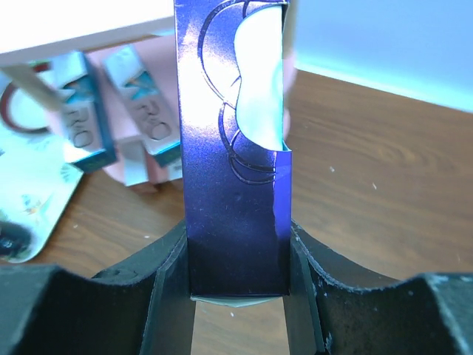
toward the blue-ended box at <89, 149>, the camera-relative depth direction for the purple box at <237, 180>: farther
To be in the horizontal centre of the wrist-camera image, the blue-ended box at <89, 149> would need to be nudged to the right.
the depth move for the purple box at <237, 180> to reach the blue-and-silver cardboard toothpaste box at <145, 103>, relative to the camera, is farther
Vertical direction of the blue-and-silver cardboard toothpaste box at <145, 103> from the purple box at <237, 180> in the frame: up
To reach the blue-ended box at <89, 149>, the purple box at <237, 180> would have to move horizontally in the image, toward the left.
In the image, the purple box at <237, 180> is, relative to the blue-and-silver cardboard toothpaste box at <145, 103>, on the right.
